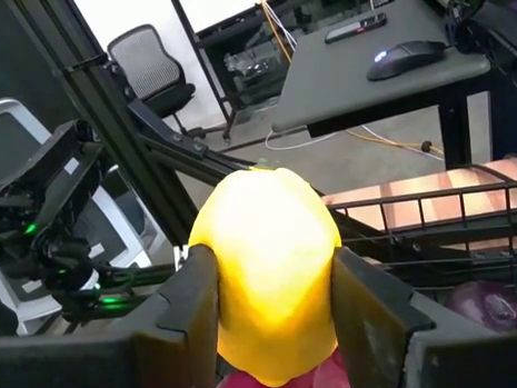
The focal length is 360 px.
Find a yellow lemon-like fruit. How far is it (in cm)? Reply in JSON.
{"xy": [264, 272], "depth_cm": 9.4}
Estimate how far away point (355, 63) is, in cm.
73.2
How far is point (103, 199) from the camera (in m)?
1.166
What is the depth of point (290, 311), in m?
0.094
